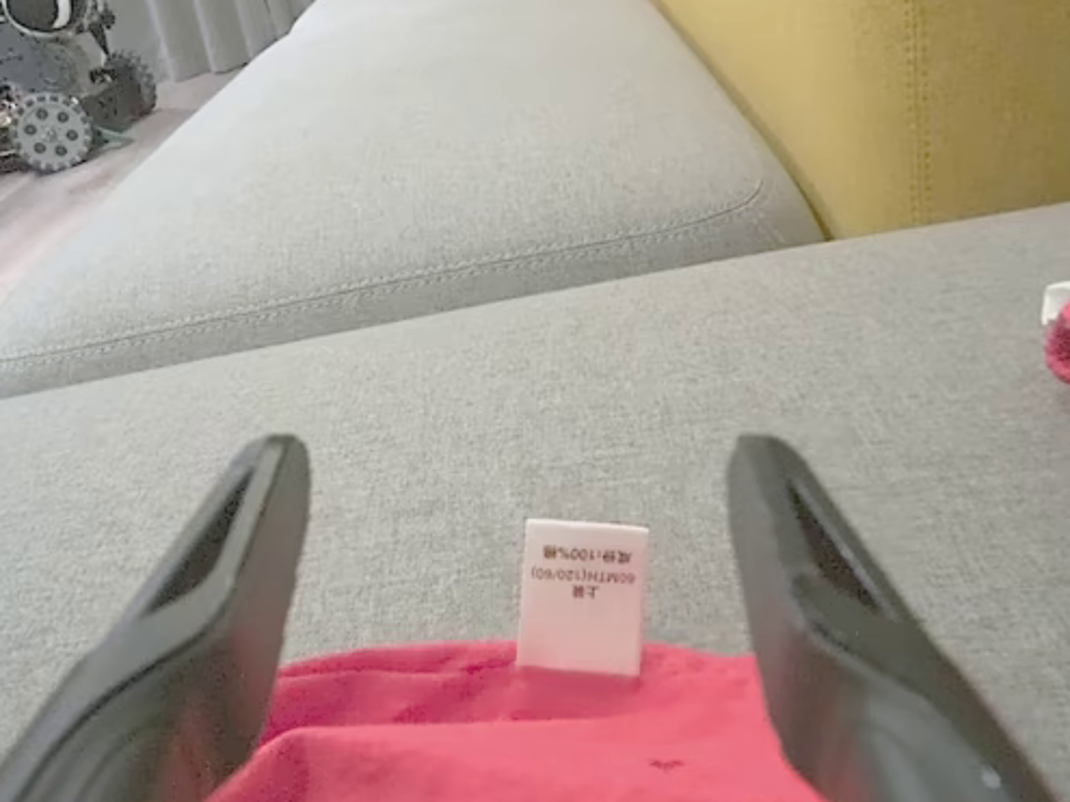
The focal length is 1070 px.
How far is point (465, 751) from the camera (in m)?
0.20
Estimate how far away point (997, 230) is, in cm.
43.7
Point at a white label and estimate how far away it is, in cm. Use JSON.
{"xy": [582, 556], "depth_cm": 22.2}
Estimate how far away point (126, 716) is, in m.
0.08
